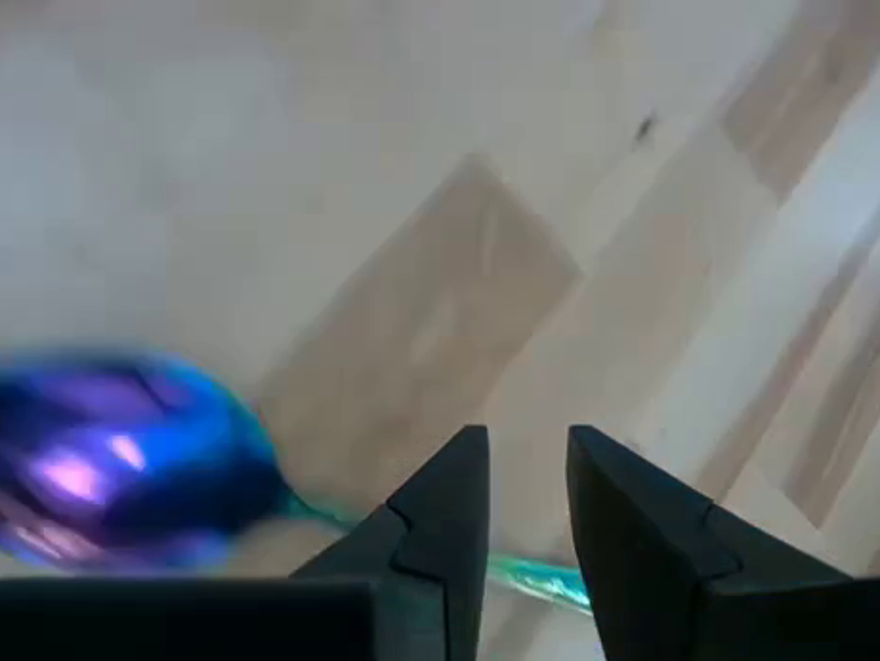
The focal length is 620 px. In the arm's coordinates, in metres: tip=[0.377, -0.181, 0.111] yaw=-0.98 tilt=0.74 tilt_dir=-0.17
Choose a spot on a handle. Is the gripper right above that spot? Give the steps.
Handle: at (520, 575)
Where the gripper would land: (396, 456)
Offset right in the image: about 0.037 m
Offset up in the image: about -0.032 m
Image right, in the arm's axes = (cos(yaw), sin(yaw)) = (cos(-0.98), sin(-0.98)) = (0.557, -0.830)
Image up, in the arm's axes = (-sin(yaw), cos(yaw)) = (0.830, 0.557)
Move = offset right * image right + offset up * image up = 0.037 * (0.557, -0.830) + (-0.032) * (0.830, 0.557) = (-0.006, -0.049) m
New position = tip + move = (0.377, -0.181) + (-0.006, -0.049) = (0.371, -0.230) m
Length of the move = sqrt((-0.006)^2 + (-0.049)^2) = 0.049 m
Lined up (within 0.02 m)? 0.049 >= 0.02, so no
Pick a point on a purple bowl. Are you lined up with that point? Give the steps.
Purple bowl: at (92, 459)
Where the gripper would land: (396, 456)
Offset right in the image: about -0.066 m
Offset up in the image: about 0.000 m
Image right, in the arm's axes = (cos(yaw), sin(yaw)) = (cos(-0.98), sin(-0.98)) = (0.557, -0.830)
Image up, in the arm's axes = (-sin(yaw), cos(yaw)) = (0.830, 0.557)
Move = offset right * image right + offset up * image up = -0.066 * (0.557, -0.830) + 0.000 * (0.830, 0.557) = (-0.037, 0.055) m
New position = tip + move = (0.377, -0.181) + (-0.037, 0.055) = (0.340, -0.126) m
Length of the move = sqrt((-0.037)^2 + 0.055^2) = 0.066 m
Lined up (within 0.02 m)? 0.066 >= 0.02, so no
